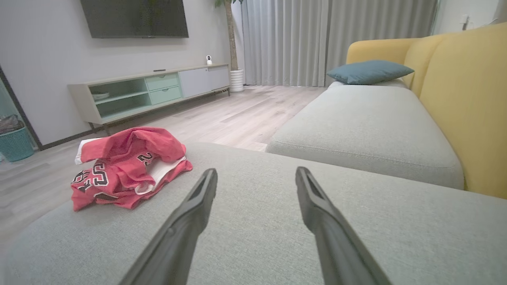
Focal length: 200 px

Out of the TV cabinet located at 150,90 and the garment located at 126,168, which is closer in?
the garment

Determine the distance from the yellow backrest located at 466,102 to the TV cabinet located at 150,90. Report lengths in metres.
about 2.43m

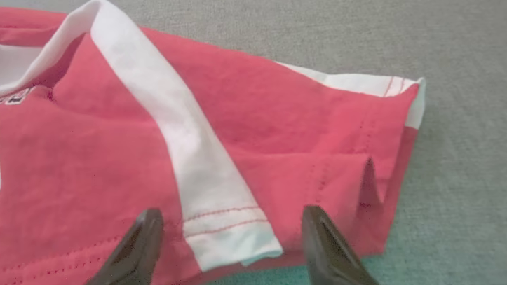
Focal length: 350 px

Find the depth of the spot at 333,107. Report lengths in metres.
about 0.17m

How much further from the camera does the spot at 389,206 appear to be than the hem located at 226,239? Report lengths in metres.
about 0.04m

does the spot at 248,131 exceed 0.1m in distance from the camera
yes

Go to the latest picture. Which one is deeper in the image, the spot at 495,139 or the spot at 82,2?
the spot at 82,2

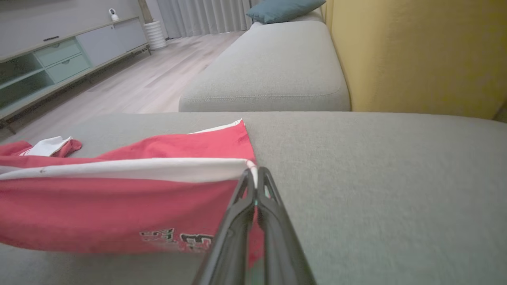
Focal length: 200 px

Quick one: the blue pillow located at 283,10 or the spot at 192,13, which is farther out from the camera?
the spot at 192,13

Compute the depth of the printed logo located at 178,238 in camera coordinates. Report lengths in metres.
about 0.18m

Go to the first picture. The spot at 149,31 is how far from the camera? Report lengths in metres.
about 2.22m

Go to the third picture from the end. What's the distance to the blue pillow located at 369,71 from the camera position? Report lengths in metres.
about 1.43m

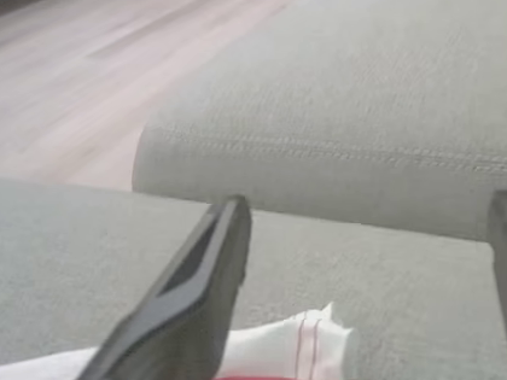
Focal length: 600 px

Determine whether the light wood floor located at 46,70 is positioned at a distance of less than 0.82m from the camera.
no

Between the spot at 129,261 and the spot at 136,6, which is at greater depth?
the spot at 136,6

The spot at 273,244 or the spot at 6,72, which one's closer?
the spot at 273,244

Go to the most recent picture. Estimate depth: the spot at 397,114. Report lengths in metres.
about 0.46m

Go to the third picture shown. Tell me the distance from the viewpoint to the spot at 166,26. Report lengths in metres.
about 3.56m

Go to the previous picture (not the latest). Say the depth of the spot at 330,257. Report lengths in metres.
about 0.19m

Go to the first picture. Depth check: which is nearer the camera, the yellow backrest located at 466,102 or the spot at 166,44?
the yellow backrest located at 466,102

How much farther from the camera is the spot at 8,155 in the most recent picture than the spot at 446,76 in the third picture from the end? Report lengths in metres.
1.20m

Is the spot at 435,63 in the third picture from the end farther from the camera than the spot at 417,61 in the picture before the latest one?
no

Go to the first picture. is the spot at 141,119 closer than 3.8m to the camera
yes

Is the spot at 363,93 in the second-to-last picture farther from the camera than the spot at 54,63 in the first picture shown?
no

